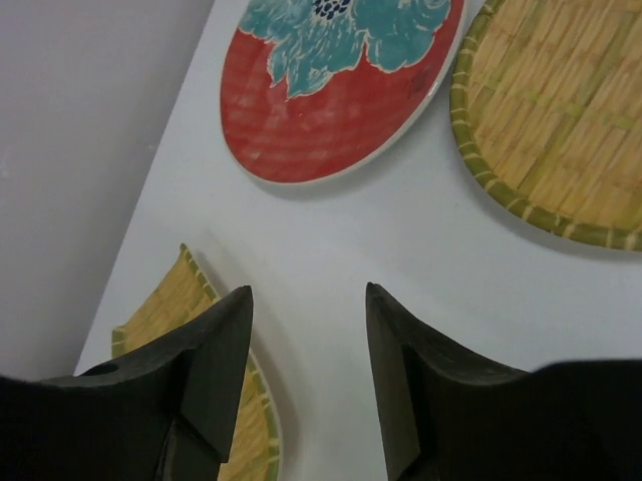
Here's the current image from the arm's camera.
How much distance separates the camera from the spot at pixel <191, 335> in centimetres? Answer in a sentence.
In camera coordinates, the spot at pixel <191, 335> has a depth of 9.8 cm.
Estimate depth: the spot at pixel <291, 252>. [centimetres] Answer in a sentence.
The distance from the camera to the spot at pixel <291, 252> is 29.8 cm.
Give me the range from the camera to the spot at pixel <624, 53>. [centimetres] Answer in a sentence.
The distance between the camera and the spot at pixel <624, 53> comes out to 18.3 cm.
